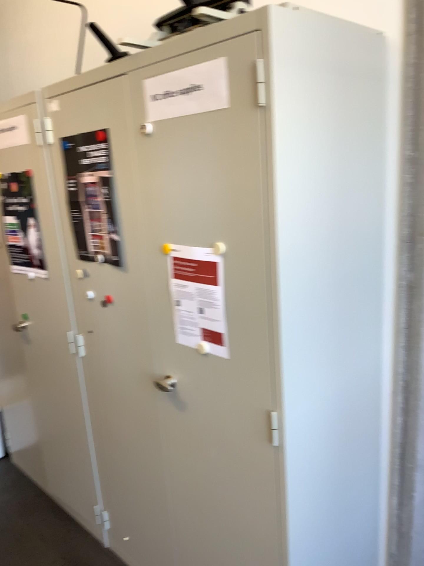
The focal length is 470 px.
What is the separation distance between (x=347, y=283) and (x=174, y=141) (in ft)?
1.92

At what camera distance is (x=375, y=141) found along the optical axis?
127 centimetres

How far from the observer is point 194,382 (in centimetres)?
140

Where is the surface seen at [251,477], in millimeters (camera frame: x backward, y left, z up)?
(-1297, -112, -552)

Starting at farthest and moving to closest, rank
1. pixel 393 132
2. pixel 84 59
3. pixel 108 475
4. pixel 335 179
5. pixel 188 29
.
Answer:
pixel 84 59 → pixel 108 475 → pixel 188 29 → pixel 393 132 → pixel 335 179

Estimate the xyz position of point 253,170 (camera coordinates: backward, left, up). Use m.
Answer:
(-1.06, -0.10, 0.24)

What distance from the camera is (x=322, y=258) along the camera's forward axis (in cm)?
116

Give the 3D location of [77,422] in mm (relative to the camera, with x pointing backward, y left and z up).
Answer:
(-2084, 591, -643)

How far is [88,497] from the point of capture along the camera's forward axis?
2.15 metres

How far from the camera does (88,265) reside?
1.71 metres

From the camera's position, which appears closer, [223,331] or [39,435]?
[223,331]

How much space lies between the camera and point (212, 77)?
1.07 metres

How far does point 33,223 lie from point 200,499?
1.25 m

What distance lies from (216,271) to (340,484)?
0.75 meters

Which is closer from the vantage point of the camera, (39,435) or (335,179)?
(335,179)

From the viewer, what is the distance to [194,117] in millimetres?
1136

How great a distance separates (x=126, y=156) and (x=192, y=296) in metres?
0.47

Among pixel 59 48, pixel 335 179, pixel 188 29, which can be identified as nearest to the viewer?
pixel 335 179

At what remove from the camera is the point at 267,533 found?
130 cm

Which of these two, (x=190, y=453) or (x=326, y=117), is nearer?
(x=326, y=117)

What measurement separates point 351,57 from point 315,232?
1.42ft

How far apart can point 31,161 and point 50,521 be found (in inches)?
65.6

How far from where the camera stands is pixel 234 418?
129 centimetres
